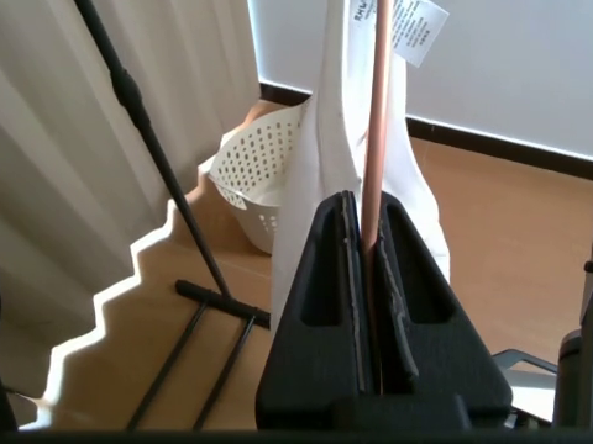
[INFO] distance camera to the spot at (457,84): 4.4 feet
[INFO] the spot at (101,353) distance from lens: 3.9 feet
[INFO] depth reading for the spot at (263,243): 4.2 feet
